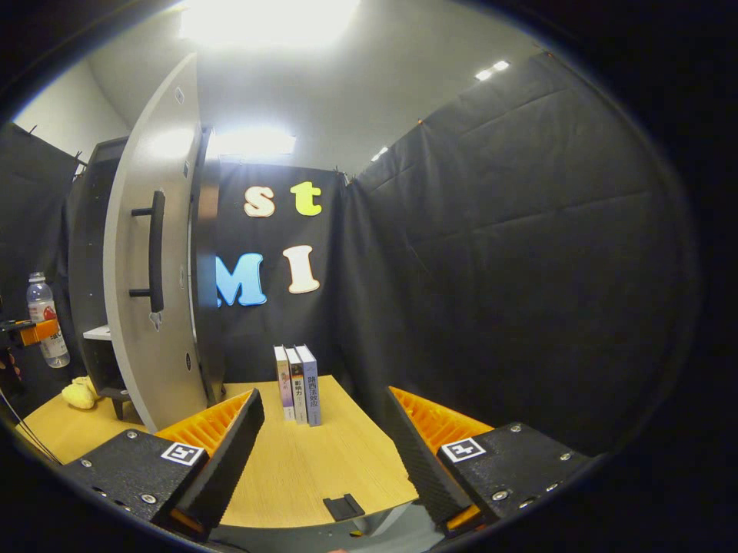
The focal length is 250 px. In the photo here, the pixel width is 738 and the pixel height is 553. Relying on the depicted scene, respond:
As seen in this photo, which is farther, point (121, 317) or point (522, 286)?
point (522, 286)

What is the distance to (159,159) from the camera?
195 mm

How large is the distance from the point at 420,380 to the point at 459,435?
90.4 centimetres

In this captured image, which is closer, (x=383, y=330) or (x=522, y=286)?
(x=522, y=286)

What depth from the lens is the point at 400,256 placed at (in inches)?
40.85

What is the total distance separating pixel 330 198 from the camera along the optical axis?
1.423 m

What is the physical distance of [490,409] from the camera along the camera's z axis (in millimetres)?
597

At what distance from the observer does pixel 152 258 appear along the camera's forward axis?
16.2 centimetres

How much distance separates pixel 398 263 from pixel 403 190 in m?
0.362

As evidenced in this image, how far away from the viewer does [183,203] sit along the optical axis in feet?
1.182

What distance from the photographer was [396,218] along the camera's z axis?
105.3 cm

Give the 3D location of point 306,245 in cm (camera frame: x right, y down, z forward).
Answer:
(-33.0, -19.0, 126.5)

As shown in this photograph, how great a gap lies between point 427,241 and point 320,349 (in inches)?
30.15

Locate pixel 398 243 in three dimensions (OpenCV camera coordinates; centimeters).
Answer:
(13.0, -15.8, 104.4)

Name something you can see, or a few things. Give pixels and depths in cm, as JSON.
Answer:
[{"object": "open door", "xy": [154, 262], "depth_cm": 16.4}]

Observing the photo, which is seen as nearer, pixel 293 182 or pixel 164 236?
pixel 164 236

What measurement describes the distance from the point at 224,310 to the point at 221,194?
0.712 meters

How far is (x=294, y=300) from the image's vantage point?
3.796 feet
